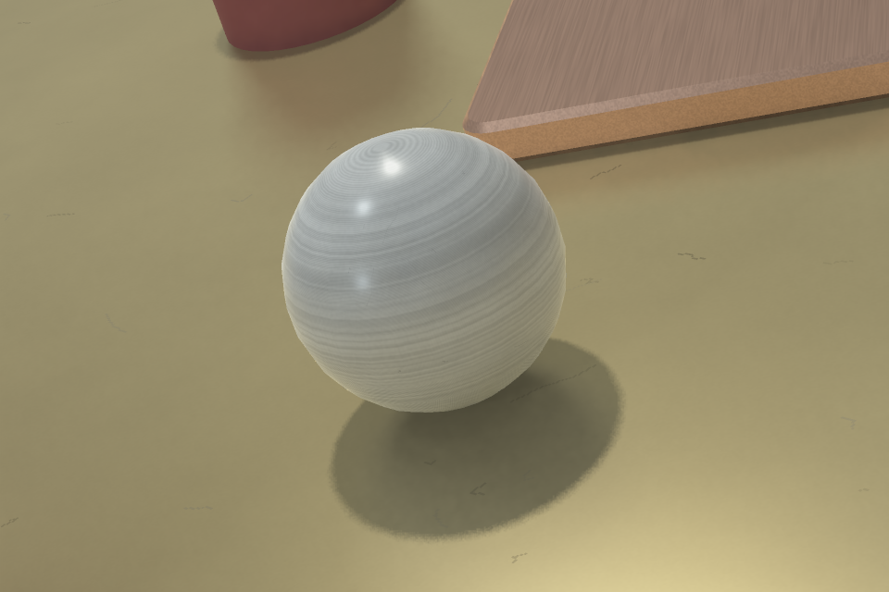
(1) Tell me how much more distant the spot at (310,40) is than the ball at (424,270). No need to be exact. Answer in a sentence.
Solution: The offset in depth of the spot at (310,40) relative to the ball at (424,270) is 234 mm.
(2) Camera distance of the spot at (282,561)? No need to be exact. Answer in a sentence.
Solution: Seen from the camera, the spot at (282,561) lies at a depth of 395 mm.
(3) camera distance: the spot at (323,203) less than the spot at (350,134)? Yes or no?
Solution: Yes.
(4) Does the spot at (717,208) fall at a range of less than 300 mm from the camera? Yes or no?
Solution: No.
